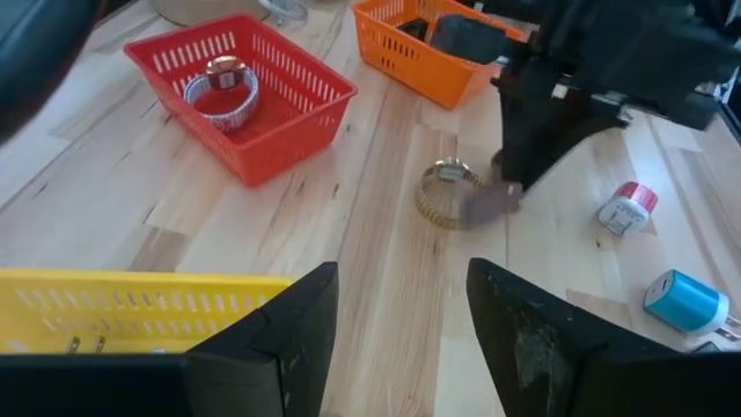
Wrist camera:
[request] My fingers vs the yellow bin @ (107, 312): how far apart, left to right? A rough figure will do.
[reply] 0.15 metres to the left.
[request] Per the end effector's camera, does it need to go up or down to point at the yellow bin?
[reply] Down.
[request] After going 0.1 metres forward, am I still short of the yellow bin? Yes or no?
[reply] No.
